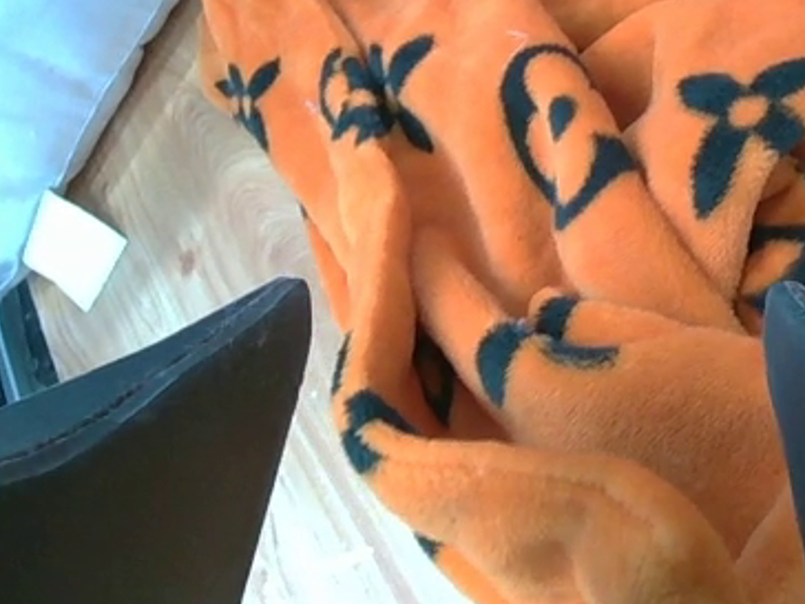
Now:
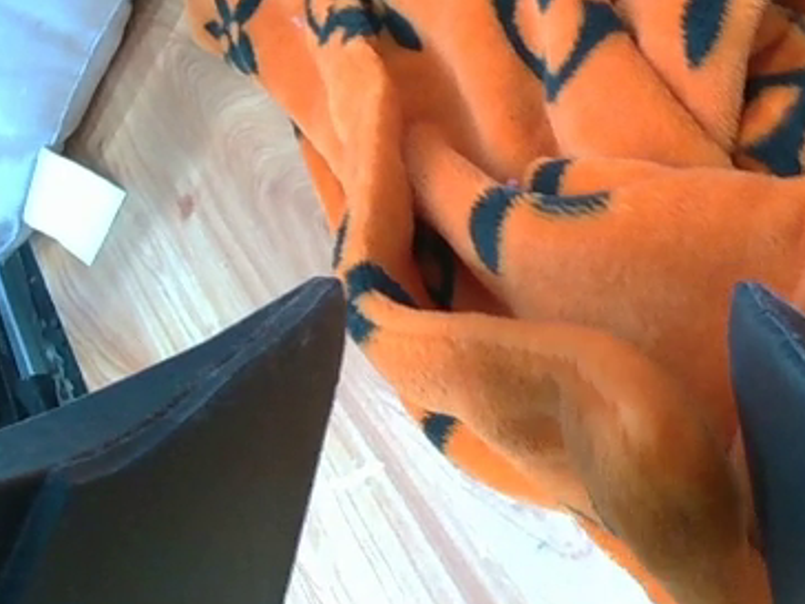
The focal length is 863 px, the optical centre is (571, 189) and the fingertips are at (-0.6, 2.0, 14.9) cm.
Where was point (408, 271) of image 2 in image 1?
[407, 394]
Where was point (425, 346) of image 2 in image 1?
[439, 474]
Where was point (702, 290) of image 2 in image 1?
[704, 454]
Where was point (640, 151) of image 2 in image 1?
[646, 297]
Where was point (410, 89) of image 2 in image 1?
[420, 193]
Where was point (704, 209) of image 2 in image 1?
[710, 375]
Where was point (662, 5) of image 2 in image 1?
[673, 151]
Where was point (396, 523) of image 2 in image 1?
out of view
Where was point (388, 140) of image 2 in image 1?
[394, 257]
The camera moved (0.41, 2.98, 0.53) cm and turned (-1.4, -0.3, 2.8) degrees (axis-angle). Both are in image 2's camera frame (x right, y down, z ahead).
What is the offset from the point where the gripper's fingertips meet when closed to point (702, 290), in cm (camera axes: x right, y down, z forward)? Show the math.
Match in image 1: (704, 454)
Lens distortion: small
With the camera's turn undone = (704, 454) rotated by (1.4, 0.3, -2.8) degrees = (720, 424)
Shift in y = 424 - 290 = 134 px
Pixels from centre = 424 - 189 = 235 px
Depth = (focal length · move down - pixels from centre · move ahead) / shift = (863 · 2.98 - 235 · 0.53) / 134 = (2571.74 - 124.55) / 134 = 2447.19 / 134 = 18.3 cm
Right of the camera = (x - centre x) · depth / focal length = (702 - 571) · 18.3 / 863 = 2.8 cm
Down from the camera = (y - centre y) · depth / focal length = (290 - 189) · 18.3 / 863 = 2.1 cm
From the fingertips = (right, down, depth) - fingertips = (2.8, 2.1, 18.3) - (-0.6, 2.0, 14.9) = (3.4, 0.1, 3.4) cm
Is that point where the fingertips would close? no
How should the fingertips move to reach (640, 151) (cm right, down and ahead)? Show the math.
Match in image 1: (646, 297)
Lens distortion: small
With the camera's turn undone = (646, 297) rotated by (1.4, 0.3, -2.8) degrees = (655, 272)
Shift in y = 272 - 151 = 121 px
Pixels from centre = 272 - 189 = 83 px
Depth = (focal length · move down - pixels from centre · move ahead) / shift = (863 · 2.98 - 83 · 0.53) / 121 = (2571.74 - 43.99) / 121 = 2527.75 / 121 = 20.9 cm
Right of the camera = (x - centre x) · depth / focal length = (640 - 571) · 20.9 / 863 = 1.7 cm
Down from the camera = (y - centre y) · depth / focal length = (151 - 189) · 20.9 / 863 = -0.9 cm
From the fingertips = (right, down, depth) - fingertips = (1.7, -0.9, 20.9) - (-0.6, 2.0, 14.9) = (2.3, -2.9, 6.0) cm
Is that point where the fingertips would close? no
